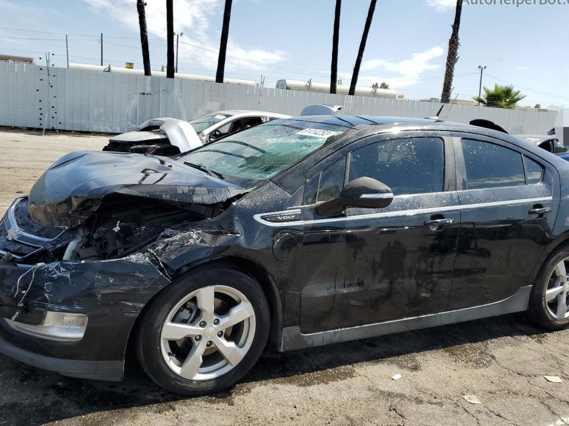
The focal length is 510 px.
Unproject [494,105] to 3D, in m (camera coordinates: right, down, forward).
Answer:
(12.19, -6.28, 29.36)

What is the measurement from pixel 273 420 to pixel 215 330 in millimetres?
584

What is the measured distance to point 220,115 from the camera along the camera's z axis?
9.53 metres

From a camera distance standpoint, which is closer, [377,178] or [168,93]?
[377,178]

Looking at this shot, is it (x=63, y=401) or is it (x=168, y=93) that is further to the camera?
(x=168, y=93)

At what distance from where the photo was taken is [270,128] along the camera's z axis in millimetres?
4259

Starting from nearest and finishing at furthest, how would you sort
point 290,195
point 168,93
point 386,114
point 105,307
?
point 105,307, point 290,195, point 168,93, point 386,114

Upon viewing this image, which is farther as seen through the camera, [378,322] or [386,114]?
[386,114]

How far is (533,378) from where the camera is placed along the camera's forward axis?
3491mm

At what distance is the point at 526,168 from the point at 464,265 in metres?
1.08

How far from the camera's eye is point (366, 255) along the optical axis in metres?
3.26

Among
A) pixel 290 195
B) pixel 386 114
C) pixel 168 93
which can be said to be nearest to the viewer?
pixel 290 195

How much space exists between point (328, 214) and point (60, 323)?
1599 millimetres

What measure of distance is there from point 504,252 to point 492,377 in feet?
3.02

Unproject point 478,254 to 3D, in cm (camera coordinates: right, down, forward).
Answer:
(141, 30, 368)

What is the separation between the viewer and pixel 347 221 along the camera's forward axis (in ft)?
10.5

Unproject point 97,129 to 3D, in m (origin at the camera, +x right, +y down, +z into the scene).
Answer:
(-7.33, -3.30, 20.17)

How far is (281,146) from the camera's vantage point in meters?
3.71

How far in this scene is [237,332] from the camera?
304cm

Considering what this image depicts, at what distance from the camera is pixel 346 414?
2.91m

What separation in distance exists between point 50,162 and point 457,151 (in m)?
10.5

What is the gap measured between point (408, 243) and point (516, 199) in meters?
1.10

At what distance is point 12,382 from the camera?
2951 mm
